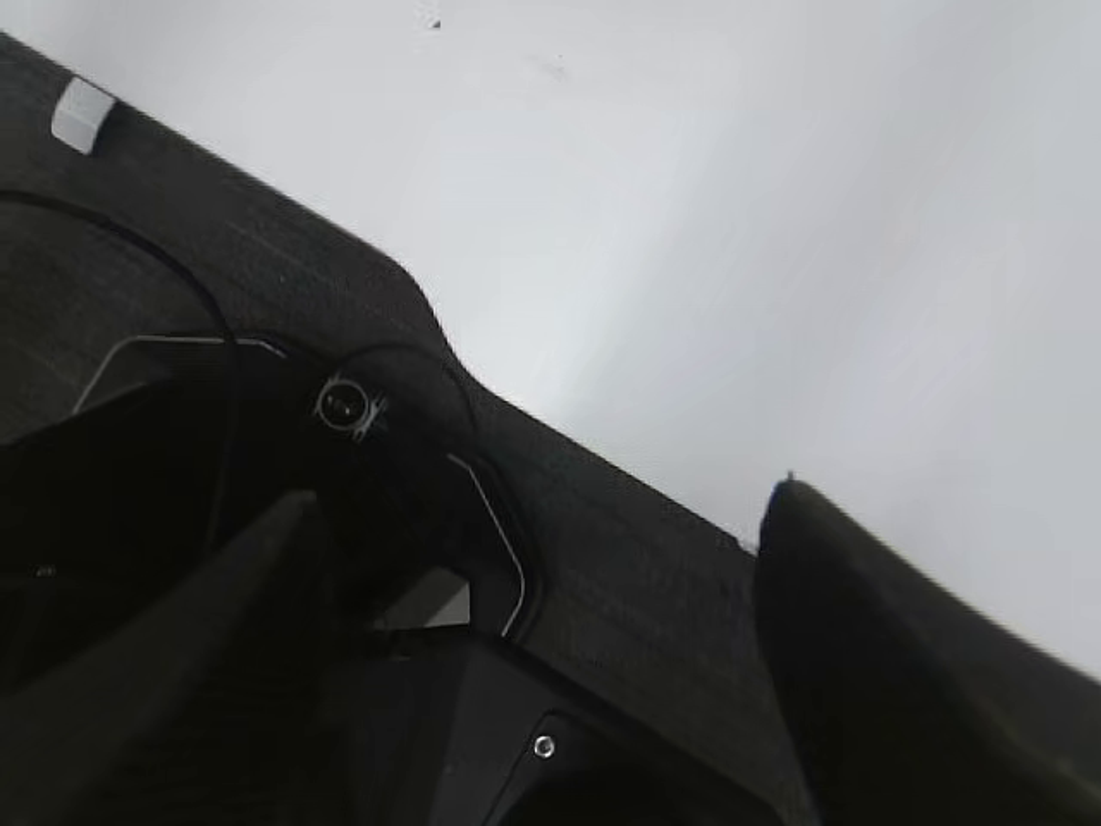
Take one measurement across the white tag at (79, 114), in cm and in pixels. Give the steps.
Real size ≈ 6.1 cm
Edge pixels: (56, 103), (102, 126)
Apparent size = √((102 - 56)² + (126 - 103)²) = 51 px
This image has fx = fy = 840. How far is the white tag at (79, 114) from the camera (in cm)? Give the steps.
Distance from the camera = focal length · real size / apparent size = 840 · 6.1 / 51 = 100.5 cm
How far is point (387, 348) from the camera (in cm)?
105.4
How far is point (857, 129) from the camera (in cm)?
30.5
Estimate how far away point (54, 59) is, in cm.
31.5
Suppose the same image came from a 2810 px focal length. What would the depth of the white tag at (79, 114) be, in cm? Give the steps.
Distance from the camera = focal length · real size / apparent size = 2810 · 6.1 / 51 = 336.1 cm
